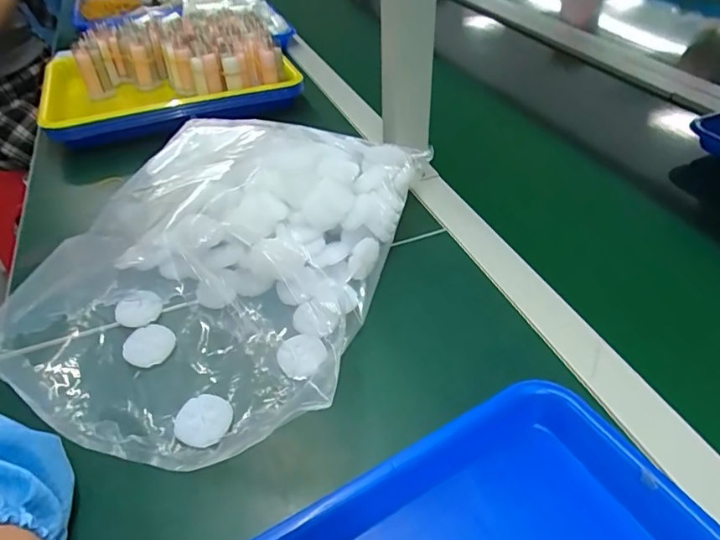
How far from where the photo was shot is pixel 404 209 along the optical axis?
454mm

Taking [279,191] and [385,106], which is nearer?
[279,191]

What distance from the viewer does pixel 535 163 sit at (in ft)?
1.986

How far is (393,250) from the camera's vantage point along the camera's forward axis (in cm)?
44.1

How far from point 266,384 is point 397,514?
4.93 inches

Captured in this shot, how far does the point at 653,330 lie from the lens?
0.698 metres

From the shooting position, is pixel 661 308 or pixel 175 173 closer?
pixel 175 173

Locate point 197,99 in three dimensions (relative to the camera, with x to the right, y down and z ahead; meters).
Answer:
(-0.204, -0.214, 0.626)

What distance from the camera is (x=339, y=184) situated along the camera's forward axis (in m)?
0.437

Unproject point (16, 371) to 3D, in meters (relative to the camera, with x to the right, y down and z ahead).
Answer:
(-0.241, 0.071, 0.349)

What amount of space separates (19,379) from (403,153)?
367mm

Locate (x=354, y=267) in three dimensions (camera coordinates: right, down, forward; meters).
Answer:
(-0.005, -0.002, 0.402)

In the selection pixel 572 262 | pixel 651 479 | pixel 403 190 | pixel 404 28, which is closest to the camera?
pixel 651 479

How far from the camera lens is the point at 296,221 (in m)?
0.437

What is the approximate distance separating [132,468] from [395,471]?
0.167 metres

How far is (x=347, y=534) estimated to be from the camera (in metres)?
0.269

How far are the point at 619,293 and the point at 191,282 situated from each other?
583 millimetres

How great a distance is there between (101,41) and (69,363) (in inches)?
19.04

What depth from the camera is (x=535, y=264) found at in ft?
2.215

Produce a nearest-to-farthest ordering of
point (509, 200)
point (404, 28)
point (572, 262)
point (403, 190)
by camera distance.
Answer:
point (404, 28)
point (403, 190)
point (509, 200)
point (572, 262)

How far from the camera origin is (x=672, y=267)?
0.675 meters

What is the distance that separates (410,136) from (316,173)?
0.145 m

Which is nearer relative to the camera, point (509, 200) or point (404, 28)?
point (404, 28)
